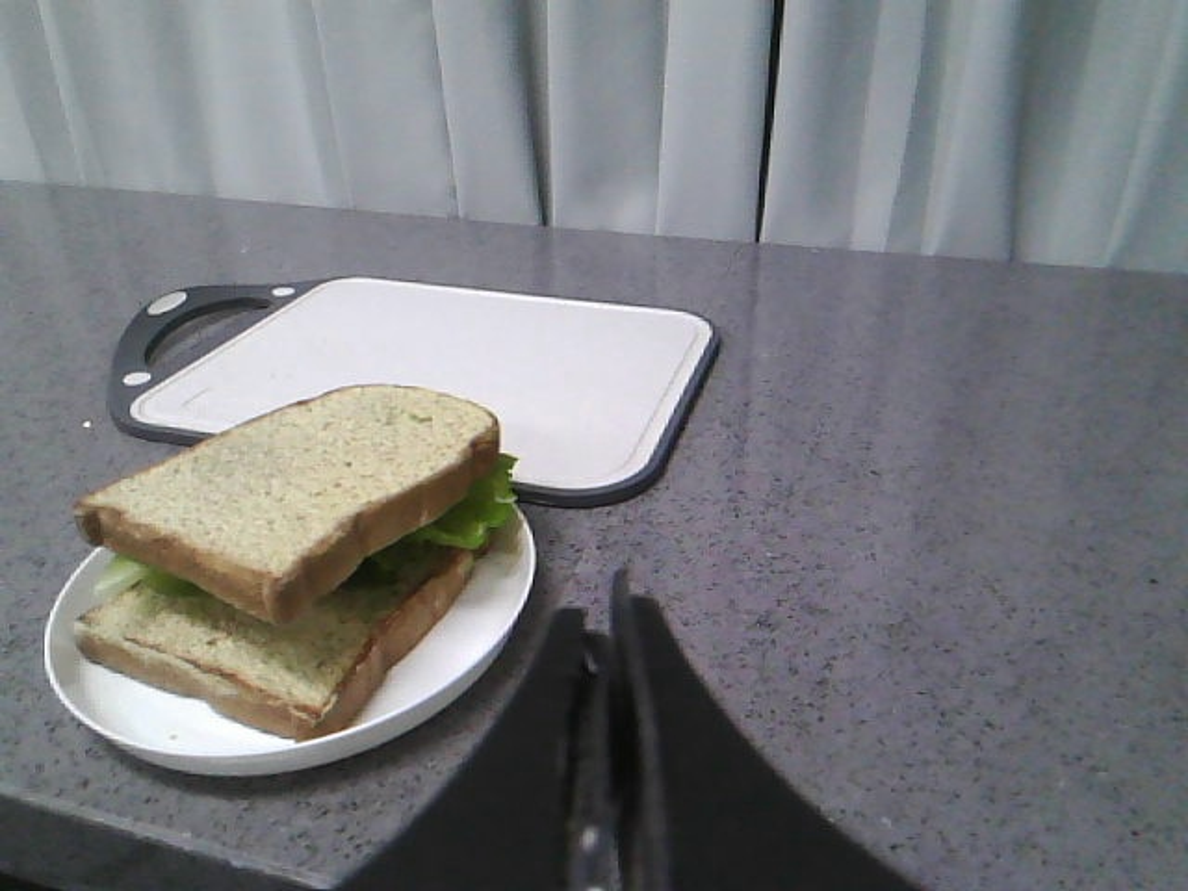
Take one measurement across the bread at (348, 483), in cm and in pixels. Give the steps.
Physical span ≈ 13.6 cm
Endpoints: (164, 569), (492, 417)
Apparent span = √((492 - 164)² + (569 - 417)²) = 362 px
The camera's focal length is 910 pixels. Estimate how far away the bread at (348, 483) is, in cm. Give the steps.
Depth = focal length × physical span / apparent span = 910 × 13.6 / 362 = 34.2 cm
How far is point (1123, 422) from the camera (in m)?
0.508
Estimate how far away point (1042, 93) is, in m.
0.685
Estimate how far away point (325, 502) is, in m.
0.330
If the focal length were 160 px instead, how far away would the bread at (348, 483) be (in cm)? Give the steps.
Depth = focal length × physical span / apparent span = 160 × 13.6 / 362 = 6.0 cm
